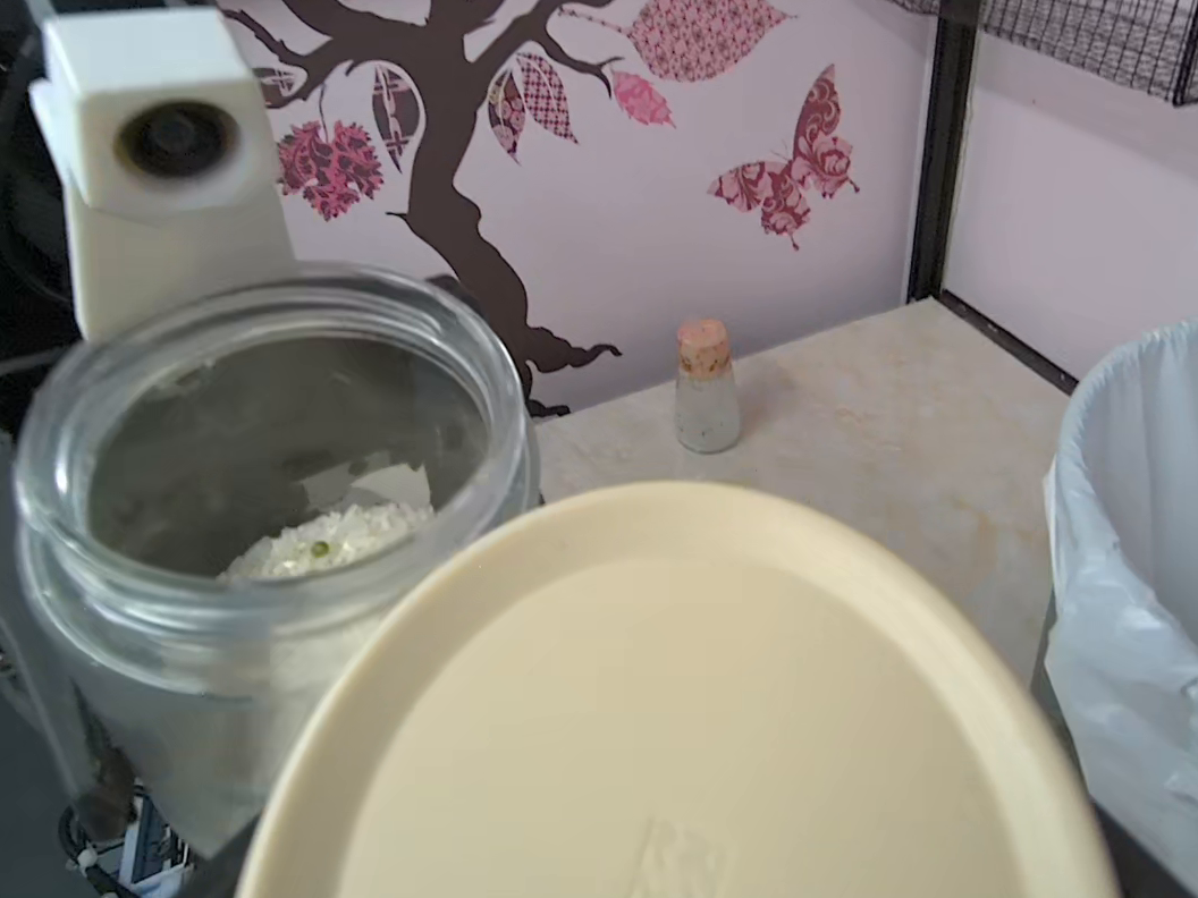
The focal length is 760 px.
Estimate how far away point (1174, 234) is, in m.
0.657
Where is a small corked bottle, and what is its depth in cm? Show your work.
Location: (709, 420)
Edge pixels: (707, 319), (707, 452)
Size in pixels = 452 - 319 = 133 px
True size: about 12.2 cm
Distance = focal length * true size / size in pixels = 760 * 12.2 / 133 = 69.7 cm
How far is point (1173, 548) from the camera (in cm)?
36.0
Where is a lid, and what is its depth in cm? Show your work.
Location: (678, 826)
Edge pixels: (277, 788), (1077, 788)
Size in pixels = 1077 - 277 = 800 px
True size: about 7.6 cm
Distance = focal length * true size / size in pixels = 760 * 7.6 / 800 = 7.2 cm
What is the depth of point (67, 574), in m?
0.116
